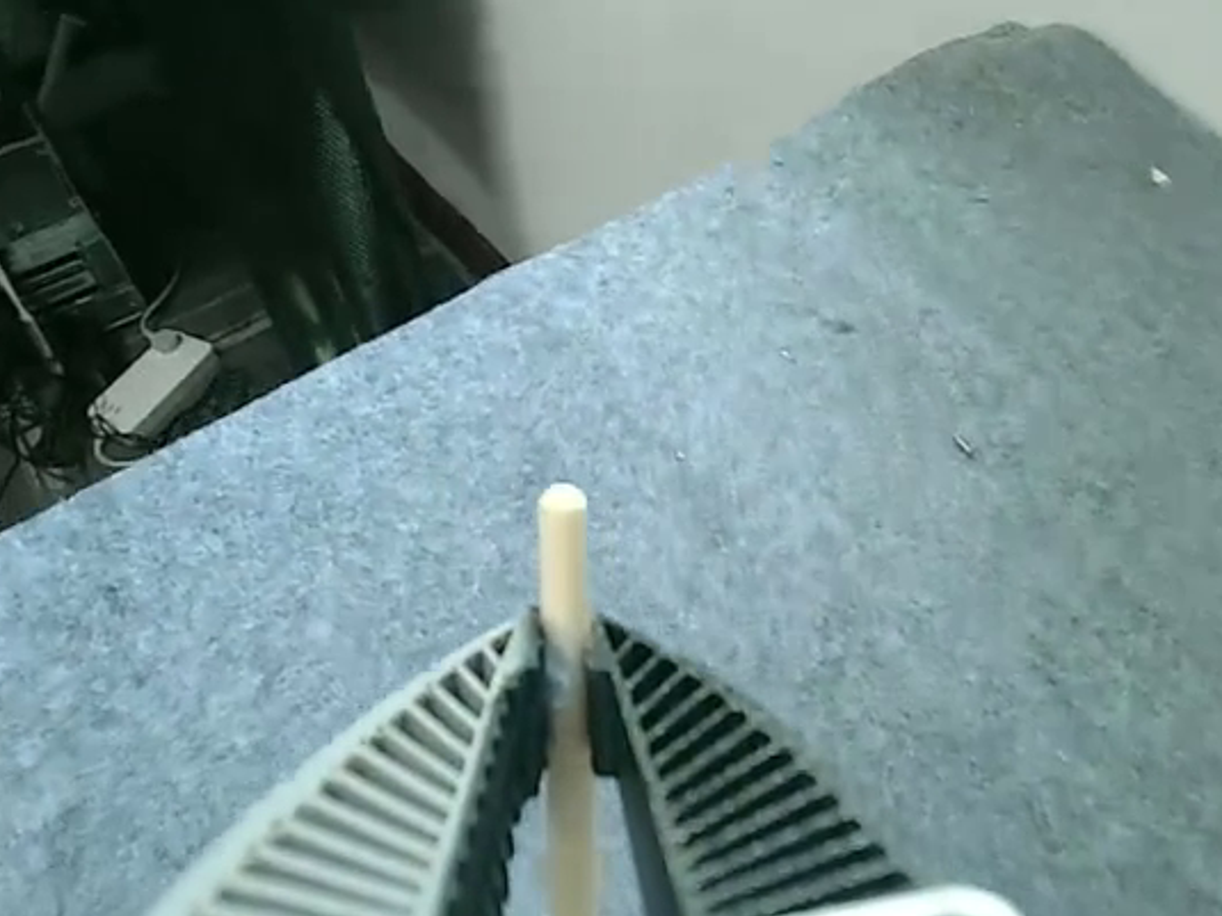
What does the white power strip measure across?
About 9.1 centimeters

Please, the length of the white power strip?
About 16.4 centimeters

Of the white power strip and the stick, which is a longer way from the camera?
The white power strip

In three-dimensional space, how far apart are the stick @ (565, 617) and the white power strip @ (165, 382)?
About 136.0 centimeters

